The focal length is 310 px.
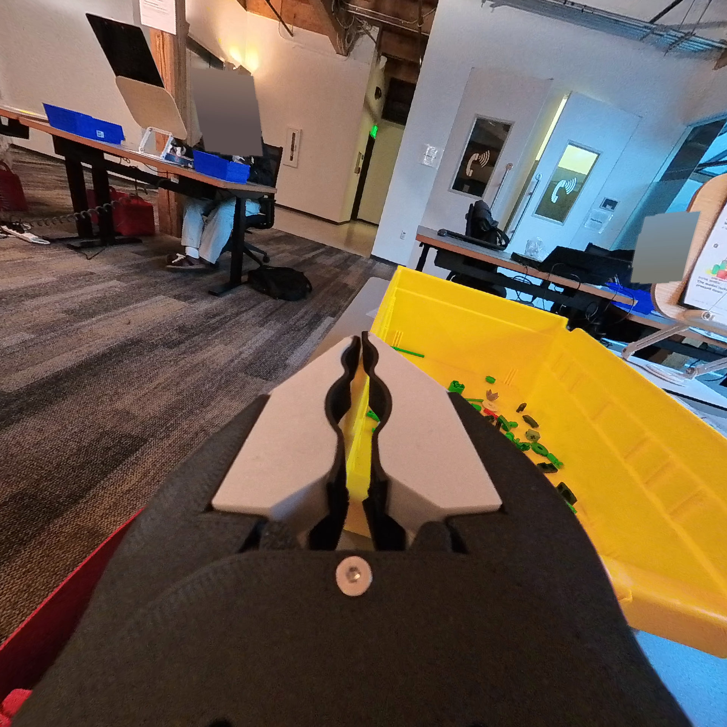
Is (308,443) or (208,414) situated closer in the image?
(308,443)

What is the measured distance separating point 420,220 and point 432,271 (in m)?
0.741

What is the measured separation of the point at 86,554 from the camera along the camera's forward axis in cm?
70.7

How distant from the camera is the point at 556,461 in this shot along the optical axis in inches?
10.29

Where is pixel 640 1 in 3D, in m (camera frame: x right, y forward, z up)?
(2.740, 3.013, 3.578)

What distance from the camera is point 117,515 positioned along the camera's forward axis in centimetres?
79.2

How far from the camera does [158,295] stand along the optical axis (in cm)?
188.4

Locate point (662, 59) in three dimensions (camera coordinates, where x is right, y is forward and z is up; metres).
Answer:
(3.154, 3.214, 3.202)

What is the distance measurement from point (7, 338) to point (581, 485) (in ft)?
6.236

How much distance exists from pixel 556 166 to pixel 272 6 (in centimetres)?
527.7

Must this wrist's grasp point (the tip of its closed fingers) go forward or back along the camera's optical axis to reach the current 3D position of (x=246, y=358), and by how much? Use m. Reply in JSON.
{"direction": "forward", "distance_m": 1.414}

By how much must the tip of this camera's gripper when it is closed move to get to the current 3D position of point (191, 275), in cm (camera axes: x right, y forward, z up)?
(-129.3, 214.5, 65.2)

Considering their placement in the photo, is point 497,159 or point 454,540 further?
point 497,159

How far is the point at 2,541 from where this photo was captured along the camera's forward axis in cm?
68.7

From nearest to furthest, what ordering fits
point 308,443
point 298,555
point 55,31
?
point 298,555 → point 308,443 → point 55,31

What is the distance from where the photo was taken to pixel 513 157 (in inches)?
144.59

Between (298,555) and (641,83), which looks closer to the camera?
(298,555)

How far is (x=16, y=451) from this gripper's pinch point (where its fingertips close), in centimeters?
123.9

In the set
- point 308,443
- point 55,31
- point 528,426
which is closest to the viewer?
point 308,443

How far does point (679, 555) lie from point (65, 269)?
2684 mm

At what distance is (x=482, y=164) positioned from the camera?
12.527 feet

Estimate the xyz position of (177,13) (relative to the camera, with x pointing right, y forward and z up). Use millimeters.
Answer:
(-1357, 2224, 2552)

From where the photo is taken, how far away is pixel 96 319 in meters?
1.505

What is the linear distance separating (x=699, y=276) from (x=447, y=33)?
463.3 cm

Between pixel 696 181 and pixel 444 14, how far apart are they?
3.286 meters

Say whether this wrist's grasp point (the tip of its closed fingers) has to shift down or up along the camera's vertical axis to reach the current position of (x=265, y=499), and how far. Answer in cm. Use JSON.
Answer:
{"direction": "down", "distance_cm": 4.4}

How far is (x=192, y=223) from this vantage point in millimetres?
2253
